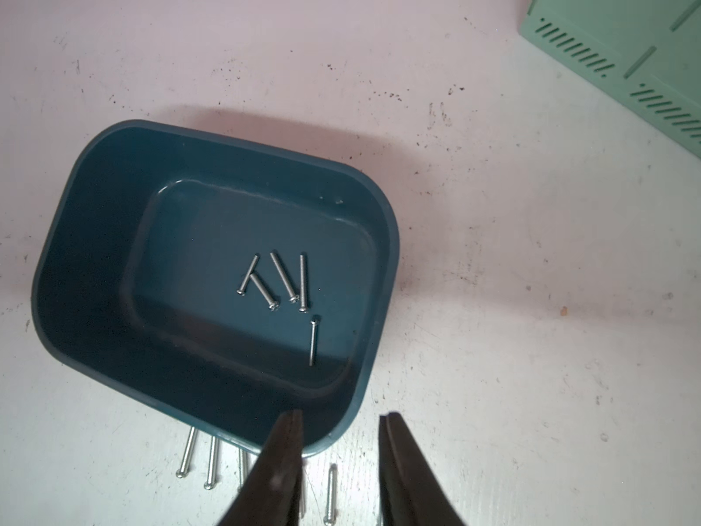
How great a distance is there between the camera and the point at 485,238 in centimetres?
22.4

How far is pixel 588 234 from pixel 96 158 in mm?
374

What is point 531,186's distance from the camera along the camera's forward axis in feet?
0.739

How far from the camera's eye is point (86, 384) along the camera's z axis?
0.861ft

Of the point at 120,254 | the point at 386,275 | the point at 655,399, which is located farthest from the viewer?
the point at 120,254

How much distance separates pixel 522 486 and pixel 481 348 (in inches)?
3.47

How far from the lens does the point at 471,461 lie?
0.679ft

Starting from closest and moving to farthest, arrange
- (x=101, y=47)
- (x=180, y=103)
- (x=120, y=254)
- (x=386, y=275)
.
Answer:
(x=386, y=275) < (x=120, y=254) < (x=180, y=103) < (x=101, y=47)

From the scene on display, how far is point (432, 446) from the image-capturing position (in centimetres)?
21.1

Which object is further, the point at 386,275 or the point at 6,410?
the point at 6,410

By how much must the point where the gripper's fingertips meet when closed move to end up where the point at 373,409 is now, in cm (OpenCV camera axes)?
(1.7, 5.2, 12.6)

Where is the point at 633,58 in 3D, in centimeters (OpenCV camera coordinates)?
(18.1, -12.1, 18.8)

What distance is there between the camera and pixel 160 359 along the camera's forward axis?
0.231 meters

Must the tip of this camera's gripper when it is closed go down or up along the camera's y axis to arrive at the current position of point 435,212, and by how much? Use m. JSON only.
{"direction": "up", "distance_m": 0.088}

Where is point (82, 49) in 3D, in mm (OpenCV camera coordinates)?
(-291, -216, 318)

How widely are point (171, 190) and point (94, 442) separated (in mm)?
215

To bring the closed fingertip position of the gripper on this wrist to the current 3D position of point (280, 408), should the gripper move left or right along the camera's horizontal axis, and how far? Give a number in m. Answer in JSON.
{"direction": "left", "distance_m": 0.050}

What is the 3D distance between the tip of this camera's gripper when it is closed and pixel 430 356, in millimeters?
138

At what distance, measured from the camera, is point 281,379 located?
232mm

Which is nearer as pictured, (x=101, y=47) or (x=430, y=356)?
(x=430, y=356)

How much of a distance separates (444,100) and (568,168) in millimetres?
108

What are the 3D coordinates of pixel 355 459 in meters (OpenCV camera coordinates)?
(0.003, 0.136, 0.220)

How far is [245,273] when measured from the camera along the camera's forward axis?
0.823 feet

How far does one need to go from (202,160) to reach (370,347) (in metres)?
0.188

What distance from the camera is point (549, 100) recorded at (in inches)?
9.12

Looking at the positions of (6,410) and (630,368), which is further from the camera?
(6,410)

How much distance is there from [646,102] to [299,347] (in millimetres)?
295
